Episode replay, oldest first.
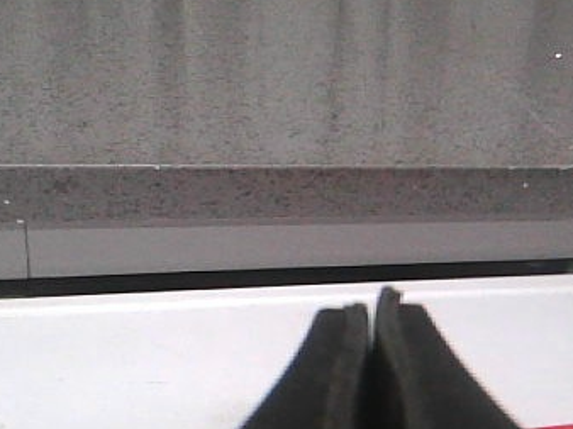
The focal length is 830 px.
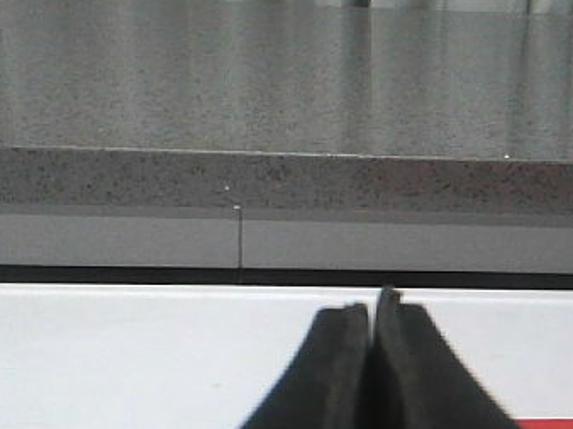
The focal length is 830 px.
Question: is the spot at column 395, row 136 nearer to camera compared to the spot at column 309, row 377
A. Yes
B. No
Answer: B

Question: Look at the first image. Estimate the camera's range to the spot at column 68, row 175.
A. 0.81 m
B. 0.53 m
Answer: B

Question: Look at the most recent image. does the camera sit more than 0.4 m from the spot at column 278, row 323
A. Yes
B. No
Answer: A

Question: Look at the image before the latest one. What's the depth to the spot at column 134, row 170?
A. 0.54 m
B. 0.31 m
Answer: A

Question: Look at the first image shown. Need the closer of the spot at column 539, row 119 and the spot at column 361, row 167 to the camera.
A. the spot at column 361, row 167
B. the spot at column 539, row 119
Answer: A

